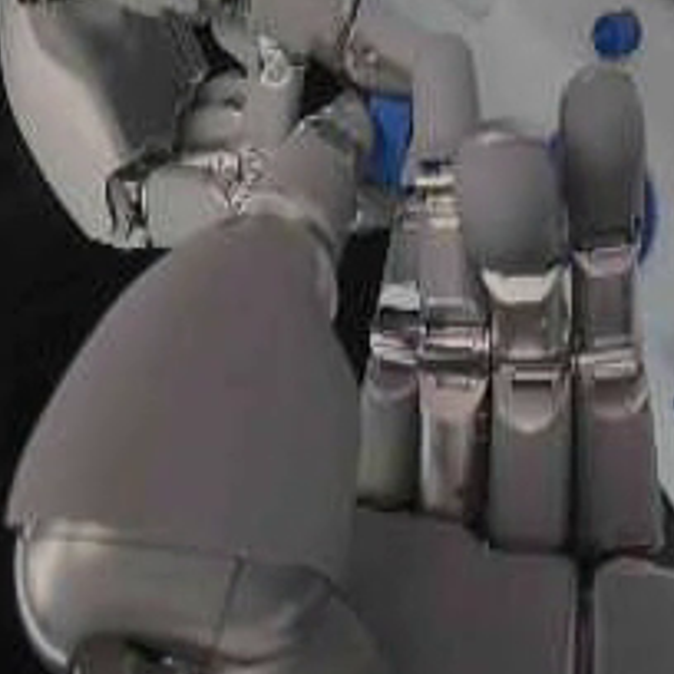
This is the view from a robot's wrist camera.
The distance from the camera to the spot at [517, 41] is one hundred sixty-six millimetres.
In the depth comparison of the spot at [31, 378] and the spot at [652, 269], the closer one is the spot at [652, 269].
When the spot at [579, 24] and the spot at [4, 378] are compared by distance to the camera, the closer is the spot at [579, 24].
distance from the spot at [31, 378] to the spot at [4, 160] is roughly six hundred twenty-eight millimetres
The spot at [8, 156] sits one thousand twenty millimetres from the camera.
